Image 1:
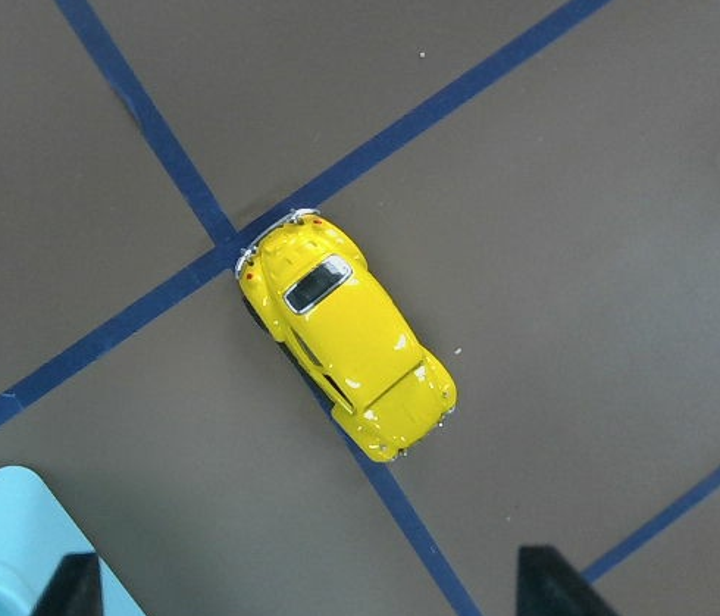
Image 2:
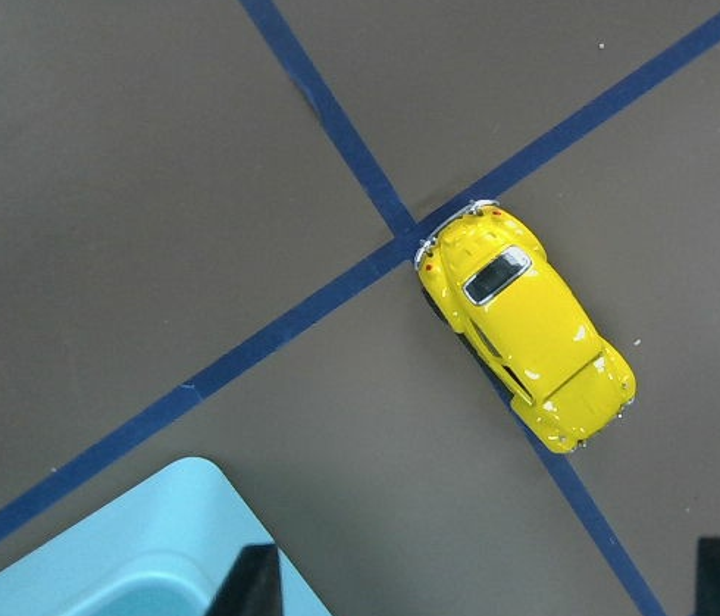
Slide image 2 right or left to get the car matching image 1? Left
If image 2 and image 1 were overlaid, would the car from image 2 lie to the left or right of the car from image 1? Right
